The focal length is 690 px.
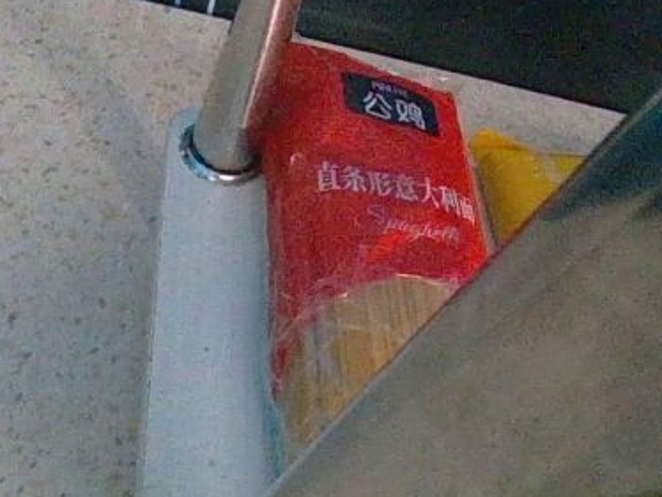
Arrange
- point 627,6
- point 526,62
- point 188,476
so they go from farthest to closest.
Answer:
point 526,62 → point 627,6 → point 188,476

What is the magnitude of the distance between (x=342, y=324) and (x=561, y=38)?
329 millimetres

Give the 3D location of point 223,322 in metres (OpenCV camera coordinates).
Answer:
(-0.034, 0.024, 0.220)

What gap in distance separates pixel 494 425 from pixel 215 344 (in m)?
0.163

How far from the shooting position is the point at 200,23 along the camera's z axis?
0.397 metres

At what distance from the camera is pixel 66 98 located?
1.094 feet

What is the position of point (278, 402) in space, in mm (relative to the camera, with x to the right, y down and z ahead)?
(-15, 45, 198)

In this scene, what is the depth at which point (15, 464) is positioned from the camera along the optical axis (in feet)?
0.766

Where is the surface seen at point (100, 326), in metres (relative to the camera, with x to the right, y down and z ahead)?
(-0.091, 0.031, 0.273)

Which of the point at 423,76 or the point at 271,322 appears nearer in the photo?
the point at 271,322

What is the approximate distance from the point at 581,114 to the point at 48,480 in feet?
1.329

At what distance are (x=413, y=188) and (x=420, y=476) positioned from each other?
0.570ft

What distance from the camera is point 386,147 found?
242 mm

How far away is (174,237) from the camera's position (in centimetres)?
23.1

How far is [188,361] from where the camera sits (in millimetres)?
208

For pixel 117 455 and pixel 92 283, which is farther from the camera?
pixel 92 283

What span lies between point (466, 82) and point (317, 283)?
29.1 centimetres

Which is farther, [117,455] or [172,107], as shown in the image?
[172,107]

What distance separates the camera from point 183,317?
0.708 ft

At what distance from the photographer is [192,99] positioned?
0.362m

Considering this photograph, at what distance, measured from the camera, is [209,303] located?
0.222 meters

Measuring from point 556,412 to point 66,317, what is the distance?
24.8cm

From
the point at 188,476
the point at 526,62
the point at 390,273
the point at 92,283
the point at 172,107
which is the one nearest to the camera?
the point at 188,476
